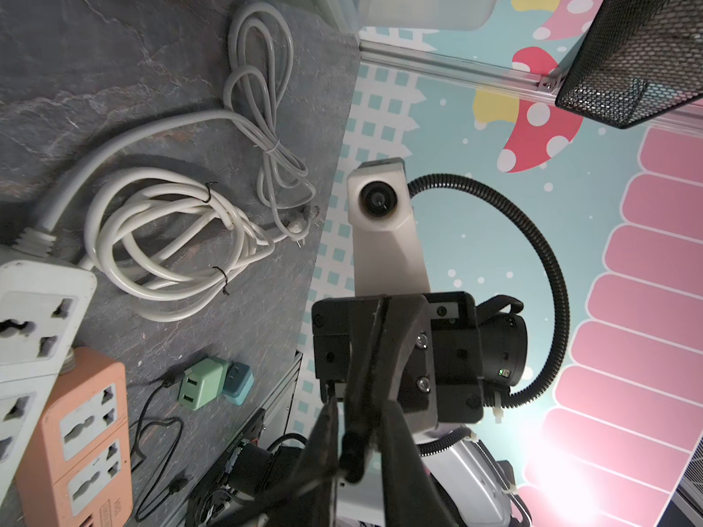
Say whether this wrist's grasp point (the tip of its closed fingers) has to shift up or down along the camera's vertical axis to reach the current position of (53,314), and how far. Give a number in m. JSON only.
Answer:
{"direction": "up", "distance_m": 0.023}

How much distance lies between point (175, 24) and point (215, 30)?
44 millimetres

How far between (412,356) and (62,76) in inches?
9.28

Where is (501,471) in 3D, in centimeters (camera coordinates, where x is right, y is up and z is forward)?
(20.3, -26.1, 39.7)

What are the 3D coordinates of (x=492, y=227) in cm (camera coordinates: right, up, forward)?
(33.1, 8.0, 67.8)

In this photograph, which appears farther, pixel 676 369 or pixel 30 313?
pixel 676 369

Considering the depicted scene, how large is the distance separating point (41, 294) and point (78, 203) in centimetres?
6.1

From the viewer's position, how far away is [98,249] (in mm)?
185

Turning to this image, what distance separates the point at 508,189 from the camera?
2.176 ft

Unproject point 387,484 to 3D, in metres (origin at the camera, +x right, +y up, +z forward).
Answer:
(0.008, -0.047, 0.068)

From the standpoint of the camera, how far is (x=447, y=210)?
698 millimetres

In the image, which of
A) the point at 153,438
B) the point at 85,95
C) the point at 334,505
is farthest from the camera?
the point at 153,438

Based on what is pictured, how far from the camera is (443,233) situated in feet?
2.316

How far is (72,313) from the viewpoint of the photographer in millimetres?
169

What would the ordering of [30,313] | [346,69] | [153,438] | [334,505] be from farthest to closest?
[346,69] > [153,438] > [30,313] > [334,505]

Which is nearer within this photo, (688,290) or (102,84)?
(102,84)

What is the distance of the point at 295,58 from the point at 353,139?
1.189ft

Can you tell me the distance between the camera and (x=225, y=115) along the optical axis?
27.1 cm

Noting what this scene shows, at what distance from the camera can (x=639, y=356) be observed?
0.639m

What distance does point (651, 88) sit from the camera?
26.0 cm

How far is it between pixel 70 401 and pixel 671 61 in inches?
19.19

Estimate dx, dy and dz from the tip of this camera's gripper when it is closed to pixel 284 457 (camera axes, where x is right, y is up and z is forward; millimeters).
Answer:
(-116, -263, 420)

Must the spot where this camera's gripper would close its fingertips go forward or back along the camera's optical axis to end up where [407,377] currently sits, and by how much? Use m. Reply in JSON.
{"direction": "forward", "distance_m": 0.062}

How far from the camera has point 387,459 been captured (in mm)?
73

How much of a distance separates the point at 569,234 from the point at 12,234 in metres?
0.826

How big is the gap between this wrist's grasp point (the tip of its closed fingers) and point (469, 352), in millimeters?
119

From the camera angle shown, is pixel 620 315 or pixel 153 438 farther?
pixel 620 315
